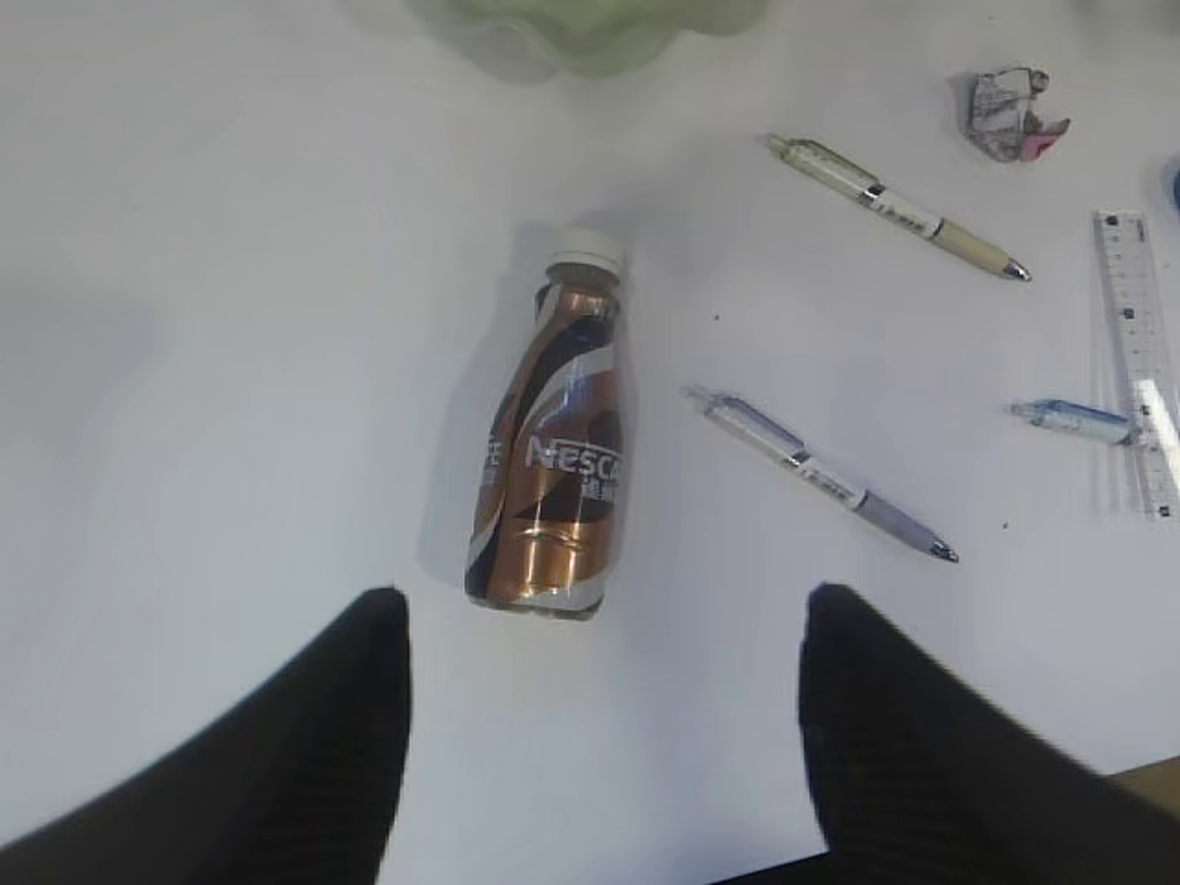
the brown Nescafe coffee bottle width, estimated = 2.0 inches
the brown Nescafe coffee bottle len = 6.4 inches
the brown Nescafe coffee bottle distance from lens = 13.8 inches
